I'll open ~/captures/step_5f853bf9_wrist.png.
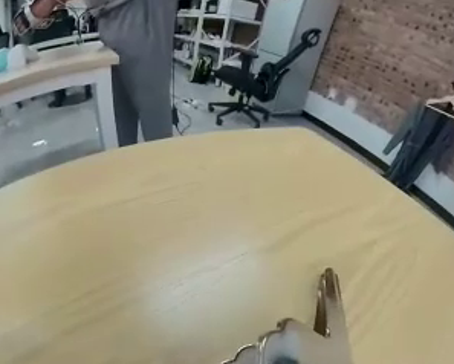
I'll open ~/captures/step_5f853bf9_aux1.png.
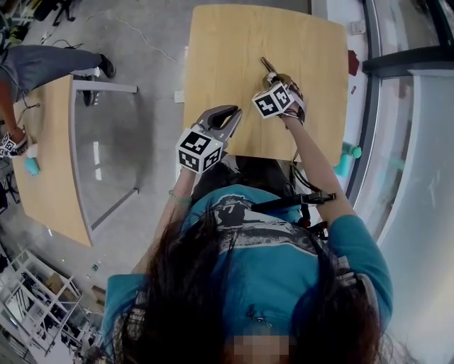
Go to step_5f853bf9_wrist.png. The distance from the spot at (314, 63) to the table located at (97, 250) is 3.11m.
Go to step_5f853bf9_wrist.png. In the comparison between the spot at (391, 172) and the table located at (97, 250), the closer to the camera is the table located at (97, 250).
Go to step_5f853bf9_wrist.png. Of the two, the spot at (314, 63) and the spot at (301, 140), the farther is the spot at (314, 63).
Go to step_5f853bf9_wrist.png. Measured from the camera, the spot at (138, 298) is 0.14m away.
